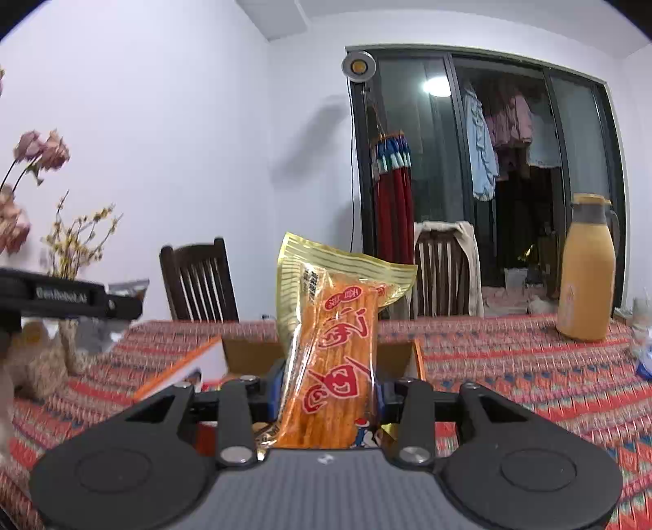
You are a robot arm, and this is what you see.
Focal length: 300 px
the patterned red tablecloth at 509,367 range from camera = 43.7 cm
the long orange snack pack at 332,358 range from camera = 12.5 cm
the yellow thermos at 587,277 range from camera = 45.1 cm
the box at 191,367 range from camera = 41.1 cm
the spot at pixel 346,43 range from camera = 164.0 cm
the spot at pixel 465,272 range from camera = 155.4 cm
